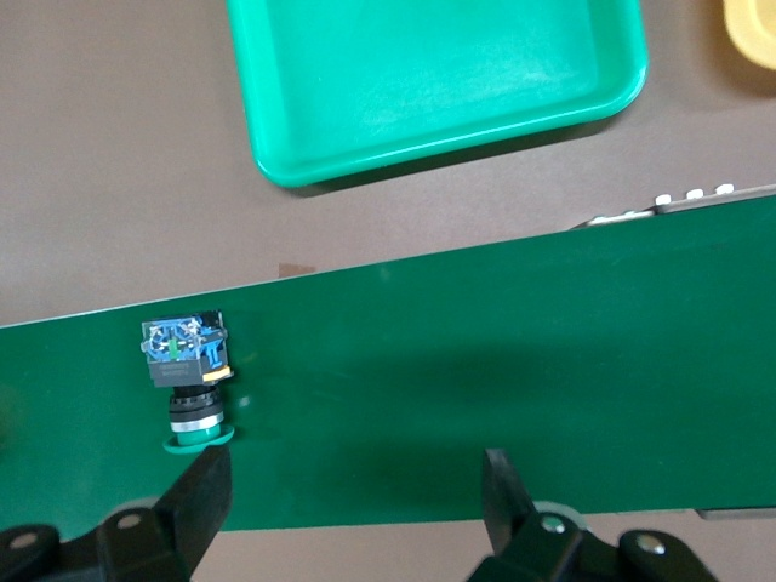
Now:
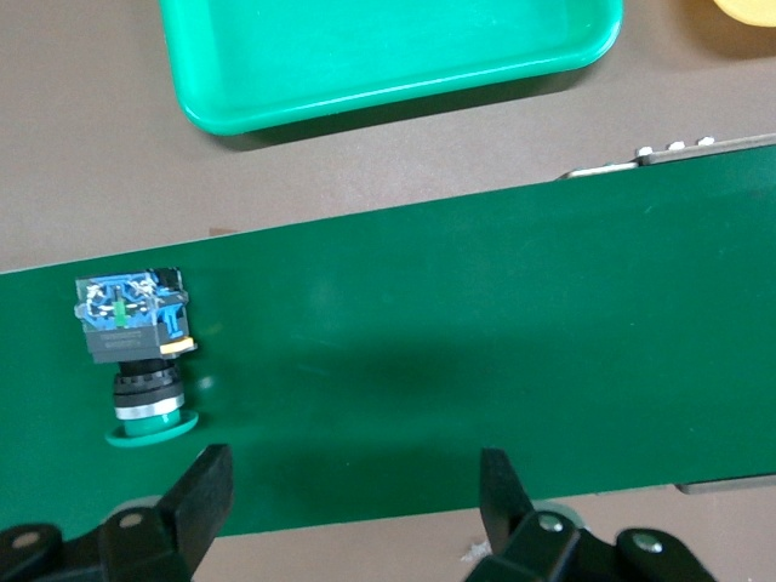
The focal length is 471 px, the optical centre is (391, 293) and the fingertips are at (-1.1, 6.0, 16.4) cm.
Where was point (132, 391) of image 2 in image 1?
[182, 409]
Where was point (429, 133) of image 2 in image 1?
[469, 178]
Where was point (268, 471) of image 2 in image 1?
[291, 476]
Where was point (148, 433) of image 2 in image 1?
[195, 443]
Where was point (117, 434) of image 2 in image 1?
[171, 443]
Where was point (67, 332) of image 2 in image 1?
[137, 361]
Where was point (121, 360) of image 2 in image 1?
[174, 385]
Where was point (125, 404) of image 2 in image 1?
[177, 420]
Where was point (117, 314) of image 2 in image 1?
[171, 349]
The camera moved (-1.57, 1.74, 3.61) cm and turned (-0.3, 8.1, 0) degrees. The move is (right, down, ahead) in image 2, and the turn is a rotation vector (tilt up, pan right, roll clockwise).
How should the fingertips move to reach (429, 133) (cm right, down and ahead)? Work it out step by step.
Same point in image 1: (469, 178)
Lens distortion: small
With the camera's turn undone = (469, 178) rotated by (0.3, -8.1, 0) degrees = (402, 177)
Shift in y = 177 - 133 = 44 px
Pixels from centre = 177 - 293 = -116 px
Depth = (focal length * move down - pixels from centre * move ahead) / shift = (471 * 1.74 - (-116) * 3.61) / 44 = (819.54 - (-418.76)) / 44 = 1238.3 / 44 = 28.1 cm
Right of the camera = (x - centre x) * depth / focal length = (429 - 391) * 28.1 / 471 = 2.3 cm
Down from the camera = (y - centre y) * depth / focal length = (133 - 293) * 28.1 / 471 = -9.5 cm
From the fingertips = (right, down, depth) - fingertips = (2.3, -9.5, 28.1) - (-1.1, 6.0, 16.4) = (3.4, -15.5, 11.7) cm
Would closing now pinch that exact spot? no
